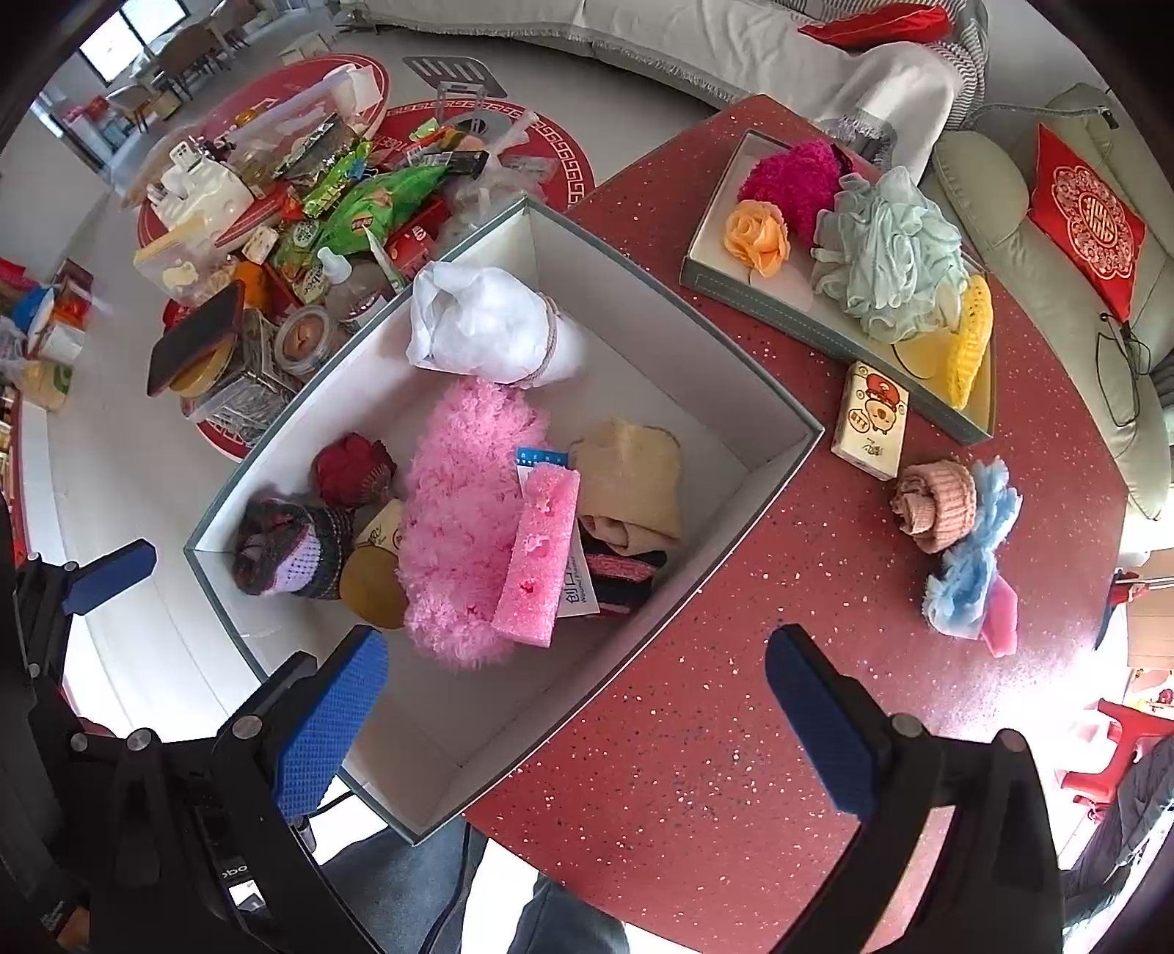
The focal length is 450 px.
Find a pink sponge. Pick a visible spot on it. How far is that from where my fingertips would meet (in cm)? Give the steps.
Where the fingertips would meet: pixel (579, 625), depth ≈ 12.9 cm
Pink sponge: pixel (540, 558), depth ≈ 16.8 cm
Ahead = object depth - fingertip depth = 16.8 - 12.9 = 3.9 cm
Right of the fingertips ≈ -1.4 cm
Down from the fingertips ≈ -1.5 cm
Total distance = sqrt(ahead^2 + right^2 + down^2) = sqrt(3.9^2 + (-1.4)^2 + (-1.5)^2) = 4.4 cm
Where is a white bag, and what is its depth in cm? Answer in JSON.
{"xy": [485, 323], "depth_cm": 20.3}
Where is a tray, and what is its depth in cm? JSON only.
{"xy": [800, 316], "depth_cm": 27.2}
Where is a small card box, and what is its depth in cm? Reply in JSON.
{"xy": [870, 423], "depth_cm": 26.7}
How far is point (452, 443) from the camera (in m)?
0.227
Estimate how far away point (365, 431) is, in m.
0.271
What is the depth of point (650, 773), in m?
0.261
